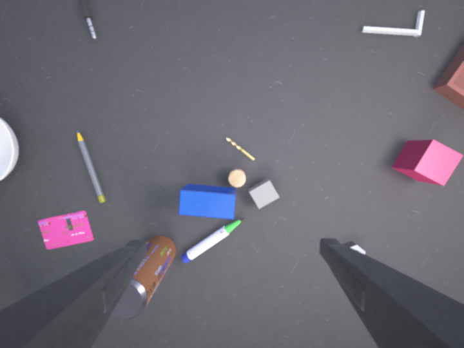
In the photo, the block near (427, 161) is found to the right of the gripper.
The lateral move that lines the hand up with the block near (263, 193) is 5cm to the right.
To bring the tool in line with the pen near (91, 168), nudge it left.
The cylinder near (236, 178) lies roughly 25cm from the fingertips.
In the wrist camera image, pointing straight at the drill bit requires the gripper to move up.
